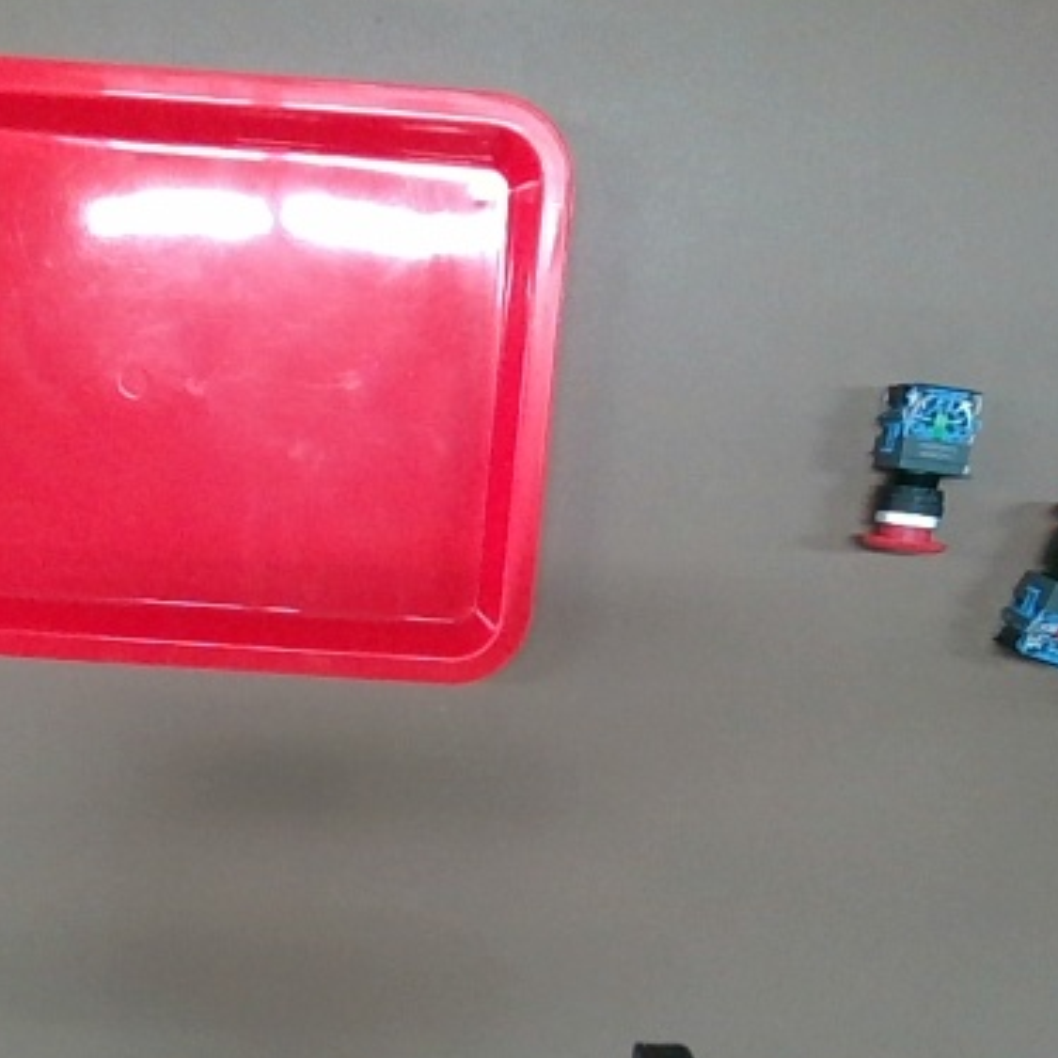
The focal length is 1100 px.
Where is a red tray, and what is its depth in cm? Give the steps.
Position in the image: (187, 345)
Edge pixels: (153, 662), (195, 73)
Apparent size = √((195 - 153)² + (662 - 73)²) = 590 px
True size ≈ 26.0 cm
Distance = focal length × true size / apparent size = 1100 × 26.0 / 590 = 48.5 cm
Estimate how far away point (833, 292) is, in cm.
51.5
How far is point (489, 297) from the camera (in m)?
0.511
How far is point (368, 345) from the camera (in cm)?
51.6
